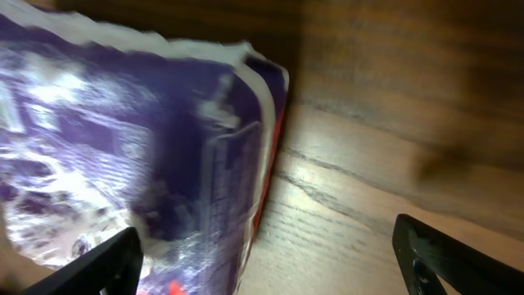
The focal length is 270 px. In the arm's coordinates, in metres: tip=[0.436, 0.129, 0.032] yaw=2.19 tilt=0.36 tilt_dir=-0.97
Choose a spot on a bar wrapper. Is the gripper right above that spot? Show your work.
Bar wrapper: at (141, 114)
Going straight down, the gripper lands at: (289, 186)
Gap right in the image ≈ -0.031 m
Gap up in the image ≈ 0.048 m
Image right, in the arm's axes = (cos(yaw), sin(yaw)) = (cos(2.19), sin(2.19)) = (-0.580, 0.814)
Image up, in the arm's axes = (-sin(yaw), cos(yaw)) = (-0.814, -0.580)
Move = gap right × image right + gap up × image up = -0.031 × (-0.580, 0.814) + 0.048 × (-0.814, -0.580) = (-0.021, -0.053) m
Goal = tip + move = (0.436, 0.129) + (-0.021, -0.053) = (0.415, 0.076) m
Distance to move = √((-0.021)² + (-0.053)²) = 0.057 m
Lined up (within 0.02 m)? 0.057 ≥ 0.02, so no
